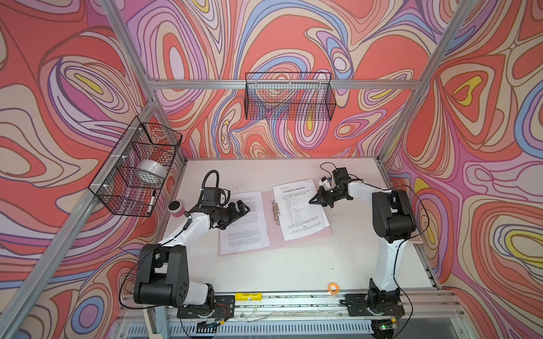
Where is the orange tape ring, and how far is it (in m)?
(332, 284), 0.791 m
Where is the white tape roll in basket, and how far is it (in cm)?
(152, 171), 73.7 cm
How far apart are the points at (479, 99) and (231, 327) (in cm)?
112.0
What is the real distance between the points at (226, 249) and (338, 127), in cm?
84.4
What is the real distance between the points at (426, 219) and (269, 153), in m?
0.843
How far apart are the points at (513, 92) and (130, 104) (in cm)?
126.4
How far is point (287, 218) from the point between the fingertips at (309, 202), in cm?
13.7
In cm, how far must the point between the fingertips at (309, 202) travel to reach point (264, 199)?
22.6
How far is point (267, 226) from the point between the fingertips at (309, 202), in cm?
23.6
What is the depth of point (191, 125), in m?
1.104
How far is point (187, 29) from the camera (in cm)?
78.7
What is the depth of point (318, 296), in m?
0.781
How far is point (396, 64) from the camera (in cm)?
88.2
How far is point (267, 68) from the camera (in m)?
0.907
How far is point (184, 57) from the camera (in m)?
0.858
